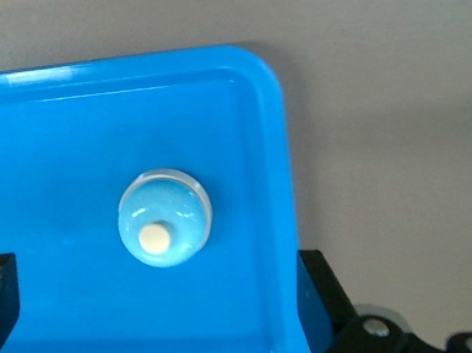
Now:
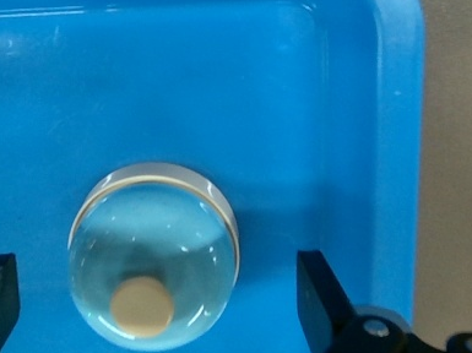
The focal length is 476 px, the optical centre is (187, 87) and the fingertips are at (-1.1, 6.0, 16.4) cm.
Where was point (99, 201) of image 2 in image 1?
[134, 189]
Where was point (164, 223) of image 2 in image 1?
[168, 198]
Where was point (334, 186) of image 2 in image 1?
[251, 175]
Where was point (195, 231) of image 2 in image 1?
[185, 203]
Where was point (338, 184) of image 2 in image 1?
[253, 174]
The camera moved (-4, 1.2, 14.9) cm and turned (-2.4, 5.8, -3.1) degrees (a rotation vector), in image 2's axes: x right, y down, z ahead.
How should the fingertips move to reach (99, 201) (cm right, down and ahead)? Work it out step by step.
Same point in image 1: (134, 189)
Lens distortion: small
With the camera's turn undone = (134, 189) rotated by (2.4, -5.8, 3.1) degrees = (80, 166)
Parallax in y = 166 - 201 = -35 px
Pixels from centre = 166 - 87 = 79 px
Depth = (focal length * move down - pixels from centre * move ahead) / parallax = (476 * 1.2 - 79 * 14.9) / (-35) = (571.2 - 1177.1) / (-35) = -605.9 / (-35) = 17.3 cm
Right of the camera = (x - centre x) * depth / focal length = (99 - 187) * 17.3 / 476 = -3.2 cm
Down from the camera = (y - centre y) * depth / focal length = (201 - 87) * 17.3 / 476 = 4.1 cm
From the fingertips = (right, down, depth) - fingertips = (-3.2, 4.1, 17.3) - (-1.1, 6.0, 16.4) = (-2.1, -1.9, 0.9) cm
If I closed now, would that point be between the fingertips? maybe
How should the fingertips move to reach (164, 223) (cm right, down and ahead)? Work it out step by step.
Same point in image 1: (168, 198)
Lens distortion: small
With the camera's turn undone = (168, 198) rotated by (2.4, -5.8, 3.1) degrees = (114, 176)
Parallax in x = 114 - 164 = -50 px
Pixels from centre = 114 - 187 = -73 px
Depth = (focal length * move right - pixels from centre * move ahead) / parallax = (476 * (-4) - (-73) * 14.9) / (-50) = (-1904 - (-1087.7)) / (-50) = -816.3 / (-50) = 16.3 cm
Right of the camera = (x - centre x) * depth / focal length = (164 - 187) * 16.3 / 476 = -0.8 cm
Down from the camera = (y - centre y) * depth / focal length = (223 - 87) * 16.3 / 476 = 4.7 cm
From the fingertips = (right, down, depth) - fingertips = (-0.8, 4.7, 16.3) - (-1.1, 6.0, 16.4) = (0.3, -1.3, -0.1) cm
If I closed now, would that point be between the fingertips? maybe
